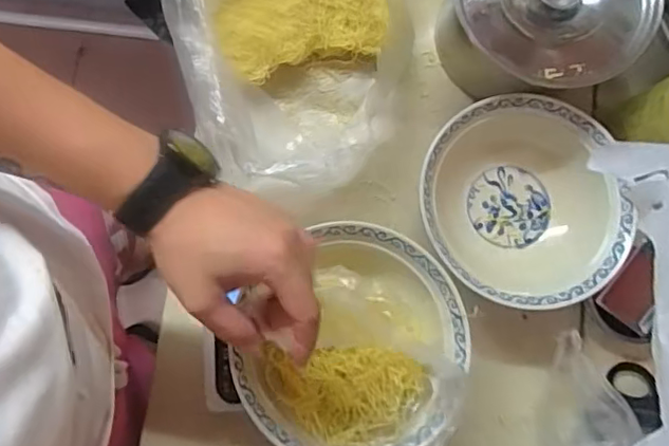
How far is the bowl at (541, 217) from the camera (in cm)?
55.4
